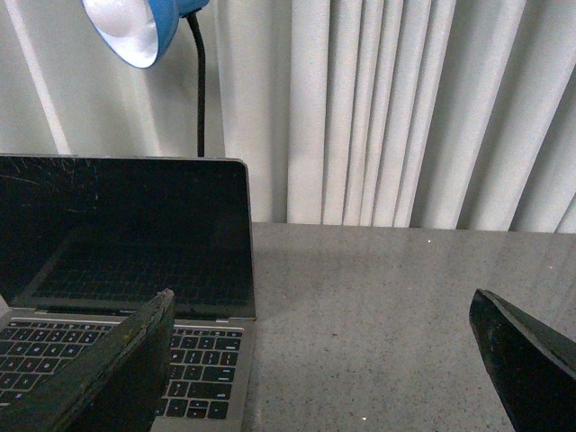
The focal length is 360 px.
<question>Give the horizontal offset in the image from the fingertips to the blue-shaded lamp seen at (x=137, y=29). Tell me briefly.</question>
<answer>Roughly 16.1 cm left.</answer>
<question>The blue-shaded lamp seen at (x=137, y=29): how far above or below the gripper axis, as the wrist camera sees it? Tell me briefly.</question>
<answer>5.8 cm up relative to the gripper axis.</answer>
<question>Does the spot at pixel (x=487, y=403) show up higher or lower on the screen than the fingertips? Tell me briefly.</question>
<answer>In the picture, the spot at pixel (x=487, y=403) appears lower than the fingertips.</answer>
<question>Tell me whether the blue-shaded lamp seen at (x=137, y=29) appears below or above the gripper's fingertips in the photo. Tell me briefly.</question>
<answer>The blue-shaded lamp seen at (x=137, y=29) appears above the gripper's fingertips in the photo.</answer>
